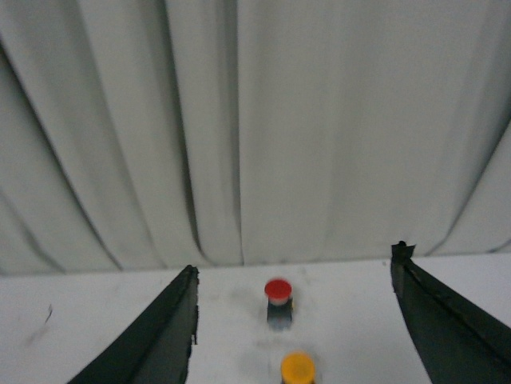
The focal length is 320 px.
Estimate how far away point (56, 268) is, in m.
0.589
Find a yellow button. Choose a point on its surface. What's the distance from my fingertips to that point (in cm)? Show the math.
Where the fingertips would meet: at (280, 267), depth ≈ 10.0 cm
Yellow button: at (297, 368), depth ≈ 35.7 cm
Ahead = object depth - fingertip depth = 35.7 - 10.0 = 25.7 cm
Right of the fingertips ≈ 3.9 cm
Down from the fingertips ≈ 17.2 cm
Total distance = sqrt(ahead^2 + right^2 + down^2) = sqrt(25.7^2 + 3.9^2 + 17.2^2) = 31.2 cm
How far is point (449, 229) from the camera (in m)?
0.513
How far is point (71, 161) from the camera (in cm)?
42.0
